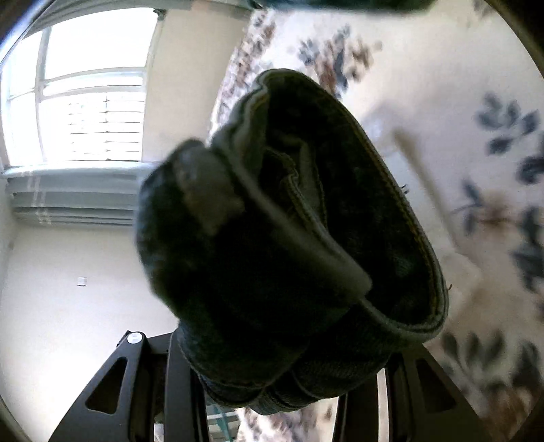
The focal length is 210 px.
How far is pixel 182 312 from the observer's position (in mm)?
53

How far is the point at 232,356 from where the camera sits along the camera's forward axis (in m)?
0.06

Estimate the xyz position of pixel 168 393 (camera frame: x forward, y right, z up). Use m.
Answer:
(0.048, -0.034, -0.054)

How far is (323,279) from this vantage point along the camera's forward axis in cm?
5.2

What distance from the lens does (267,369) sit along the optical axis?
0.181 feet

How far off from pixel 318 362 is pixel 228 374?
3.0cm

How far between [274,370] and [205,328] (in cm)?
2.5

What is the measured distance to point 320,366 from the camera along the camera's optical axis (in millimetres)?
60

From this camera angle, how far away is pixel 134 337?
71 mm

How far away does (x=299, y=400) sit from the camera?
0.06m

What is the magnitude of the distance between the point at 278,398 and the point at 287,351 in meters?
0.03

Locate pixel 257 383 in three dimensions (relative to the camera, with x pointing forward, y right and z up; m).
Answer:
(0.053, -0.004, -0.047)

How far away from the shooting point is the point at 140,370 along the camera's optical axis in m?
0.06
